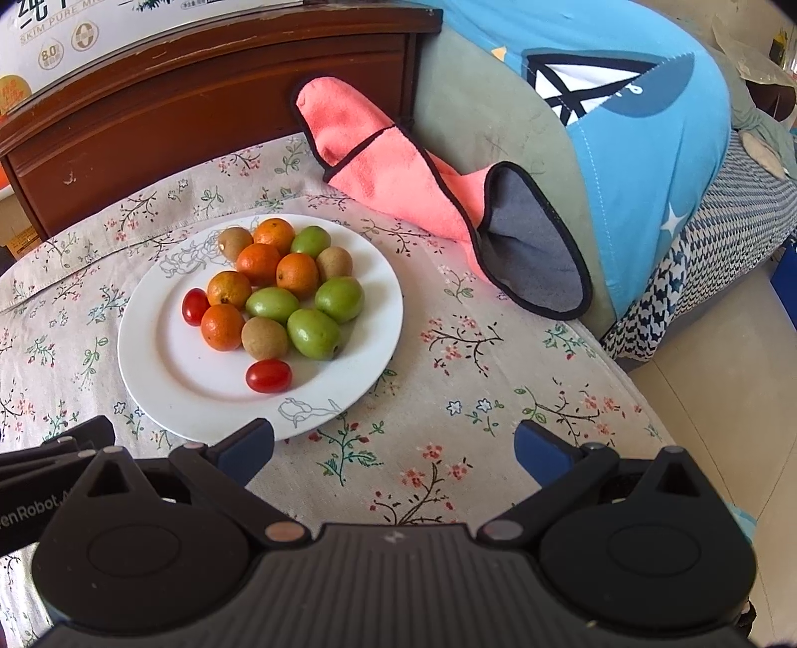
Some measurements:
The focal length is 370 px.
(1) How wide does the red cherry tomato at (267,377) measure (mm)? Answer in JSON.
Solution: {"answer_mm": 19}
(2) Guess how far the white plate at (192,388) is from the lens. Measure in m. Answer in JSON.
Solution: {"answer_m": 0.206}
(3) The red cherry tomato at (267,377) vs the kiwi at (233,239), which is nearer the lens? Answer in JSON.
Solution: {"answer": "red cherry tomato"}
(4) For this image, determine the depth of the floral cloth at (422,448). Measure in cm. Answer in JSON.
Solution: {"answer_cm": 20.4}
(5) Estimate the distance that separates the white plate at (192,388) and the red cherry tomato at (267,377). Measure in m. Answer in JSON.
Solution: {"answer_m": 0.054}
